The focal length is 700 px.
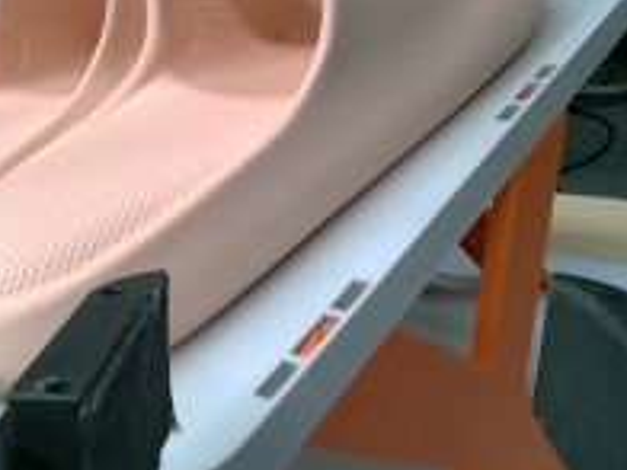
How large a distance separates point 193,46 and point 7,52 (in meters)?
0.107

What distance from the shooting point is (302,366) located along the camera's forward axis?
5.31 inches

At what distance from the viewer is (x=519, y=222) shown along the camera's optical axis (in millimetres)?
205

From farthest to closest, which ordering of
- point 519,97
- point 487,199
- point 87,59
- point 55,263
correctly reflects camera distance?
1. point 87,59
2. point 519,97
3. point 487,199
4. point 55,263

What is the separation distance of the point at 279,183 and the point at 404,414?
2.49 inches

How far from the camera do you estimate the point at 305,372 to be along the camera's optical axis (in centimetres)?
13.4

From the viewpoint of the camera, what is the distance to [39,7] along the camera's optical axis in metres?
0.296

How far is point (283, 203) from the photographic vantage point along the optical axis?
16.6cm

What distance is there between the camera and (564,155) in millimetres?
1761

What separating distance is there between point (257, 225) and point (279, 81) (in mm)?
74

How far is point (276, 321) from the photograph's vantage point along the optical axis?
0.151 m

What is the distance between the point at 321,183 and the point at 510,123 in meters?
0.058

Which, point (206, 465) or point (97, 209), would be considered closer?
point (206, 465)

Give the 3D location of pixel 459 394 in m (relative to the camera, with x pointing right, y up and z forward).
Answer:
(0.039, -0.044, 0.189)

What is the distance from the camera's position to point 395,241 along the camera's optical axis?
0.534ft

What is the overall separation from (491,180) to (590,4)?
0.108 m

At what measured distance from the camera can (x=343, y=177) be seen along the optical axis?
0.178 metres

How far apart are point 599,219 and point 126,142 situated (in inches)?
14.50

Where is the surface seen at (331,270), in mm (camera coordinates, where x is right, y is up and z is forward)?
(4, -8, 162)

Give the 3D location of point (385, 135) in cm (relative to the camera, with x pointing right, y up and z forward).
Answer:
(1.9, 2.6, 18.7)

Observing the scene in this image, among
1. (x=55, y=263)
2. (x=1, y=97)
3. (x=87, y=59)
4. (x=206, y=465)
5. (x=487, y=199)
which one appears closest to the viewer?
(x=206, y=465)

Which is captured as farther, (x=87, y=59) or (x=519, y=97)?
(x=87, y=59)

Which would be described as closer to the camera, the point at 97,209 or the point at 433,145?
the point at 97,209
